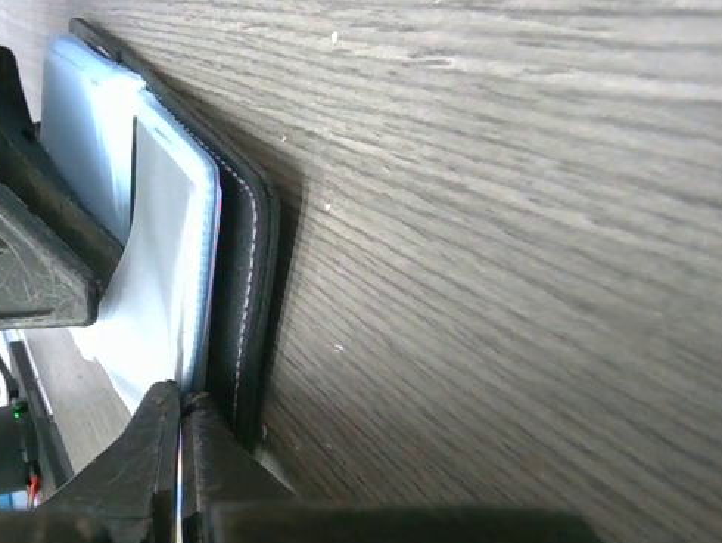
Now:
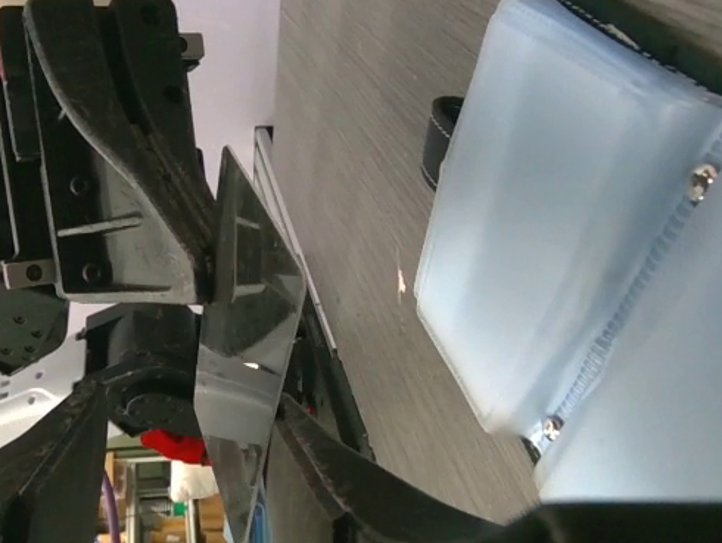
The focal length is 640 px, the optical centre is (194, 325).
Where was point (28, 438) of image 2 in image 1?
on the gripper
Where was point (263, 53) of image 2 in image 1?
out of view
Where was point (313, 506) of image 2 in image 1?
on the gripper
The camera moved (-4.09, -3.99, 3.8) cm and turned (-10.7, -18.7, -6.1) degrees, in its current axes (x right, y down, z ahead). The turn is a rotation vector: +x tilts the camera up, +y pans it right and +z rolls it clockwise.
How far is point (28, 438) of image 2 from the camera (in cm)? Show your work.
Match in image 1: it moves with the camera, so can't triangulate
Depth by eye ≈ 10.9 cm
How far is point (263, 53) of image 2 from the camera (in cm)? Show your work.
Match in image 1: out of view, so can't triangulate
Depth by eye ≈ 60.0 cm
